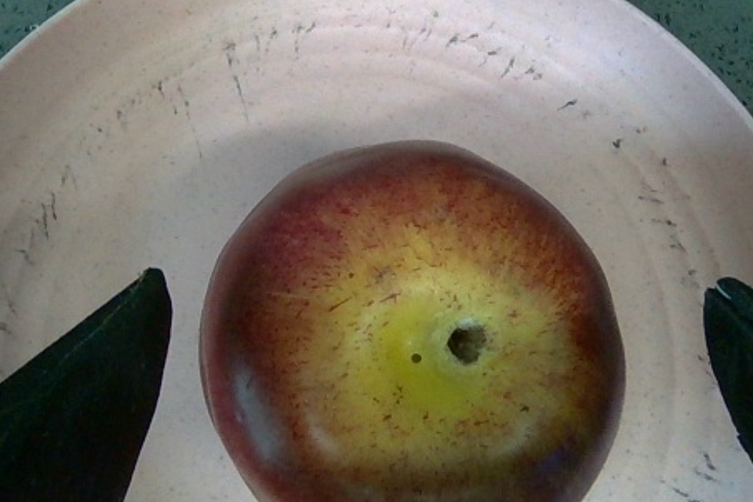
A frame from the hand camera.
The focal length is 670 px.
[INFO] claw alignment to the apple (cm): 0.2 left, 0.4 down
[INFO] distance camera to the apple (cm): 9.8
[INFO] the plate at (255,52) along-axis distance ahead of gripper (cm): 11.0
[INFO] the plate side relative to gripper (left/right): left
